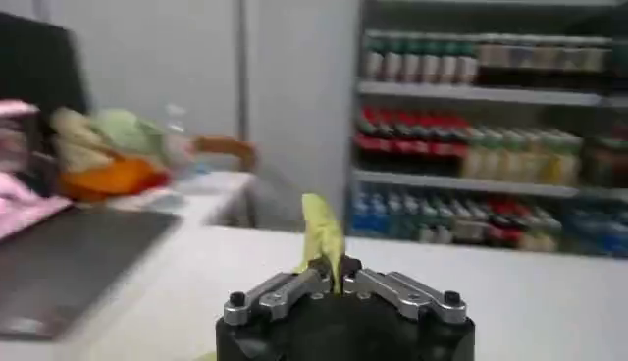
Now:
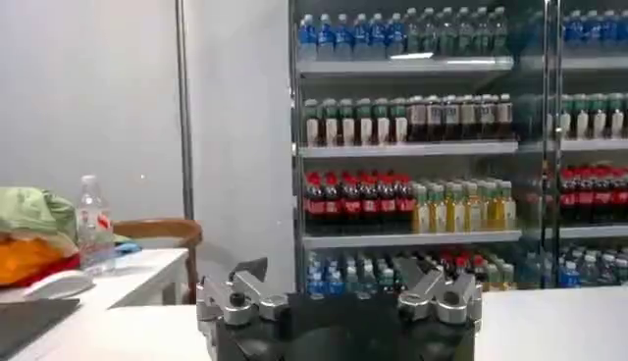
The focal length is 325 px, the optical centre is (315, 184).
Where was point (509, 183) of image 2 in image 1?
[579, 140]
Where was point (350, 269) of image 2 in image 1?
[396, 204]
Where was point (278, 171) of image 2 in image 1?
[333, 100]
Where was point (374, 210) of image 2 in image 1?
[426, 152]
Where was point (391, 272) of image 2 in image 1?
[434, 212]
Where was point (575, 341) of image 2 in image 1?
[602, 308]
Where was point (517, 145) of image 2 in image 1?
[600, 99]
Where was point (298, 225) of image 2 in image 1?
[349, 157]
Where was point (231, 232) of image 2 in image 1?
[283, 156]
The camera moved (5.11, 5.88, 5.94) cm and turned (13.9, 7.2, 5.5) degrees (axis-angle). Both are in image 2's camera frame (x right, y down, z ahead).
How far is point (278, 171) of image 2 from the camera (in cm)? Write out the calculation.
In image 1: (333, 100)
Lens distortion: small
Without the rotation = (333, 100) rotated by (-13.9, -7.2, -5.5) degrees = (288, 181)
Parallax in x = 288 - 278 = 10 px
Pixels from centre = 288 - 315 = -27 px
Depth = (focal length × move right - pixels from centre × move ahead) / parallax = (325 × 5.11 - (-27) × 5.94) / 10 = (1660.75 - (-160.38)) / 10 = 1821.13 / 10 = 182.1 cm
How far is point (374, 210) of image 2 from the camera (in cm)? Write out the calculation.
In image 1: (426, 152)
Lens distortion: small
Without the rotation = (426, 152) rotated by (-13.9, -7.2, -5.5) degrees = (382, 223)
Parallax in y = 223 - 210 = 13 px
Pixels from centre = 223 - 184 = 39 px
Depth = (focal length × move down - pixels from centre × move ahead) / parallax = (325 × 5.88 - 39 × 5.94) / 13 = (1911 - 231.66) / 13 = 1679.34 / 13 = 129.2 cm
